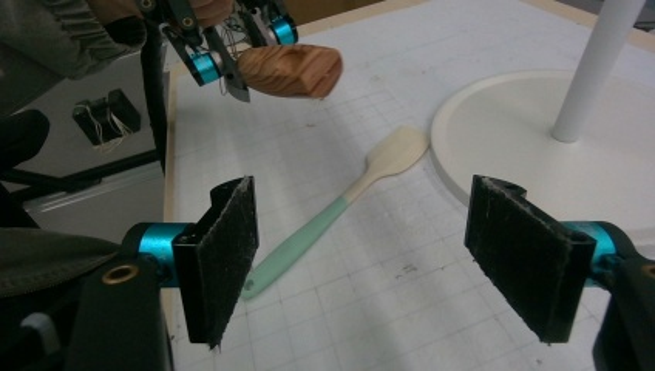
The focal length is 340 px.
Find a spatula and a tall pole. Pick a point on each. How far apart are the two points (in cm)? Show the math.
Spatula: at (332, 211), depth ≈ 26.0 cm
Tall pole: at (595, 64), depth ≈ 21.7 cm
Difference in the image plane ≈ 19.7 cm
Depth difference = 26.0 - 21.7 = 4.3 cm
Total distance = √(difference in the image plane² + depth difference²) = √(19.7² + 4.3²) = 20.2 cm
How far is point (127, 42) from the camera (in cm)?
30.8
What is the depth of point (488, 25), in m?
0.444
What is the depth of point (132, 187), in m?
1.364
